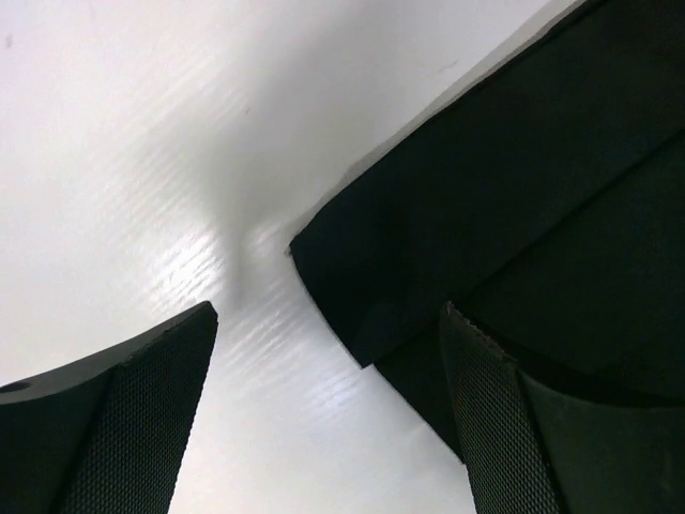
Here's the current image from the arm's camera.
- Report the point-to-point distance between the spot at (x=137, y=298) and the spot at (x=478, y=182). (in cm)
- Around 15.0 cm.
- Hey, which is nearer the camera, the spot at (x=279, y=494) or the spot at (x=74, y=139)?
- the spot at (x=74, y=139)
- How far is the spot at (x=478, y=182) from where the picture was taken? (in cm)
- The camera is 16.4 cm from the spot at (x=478, y=182).
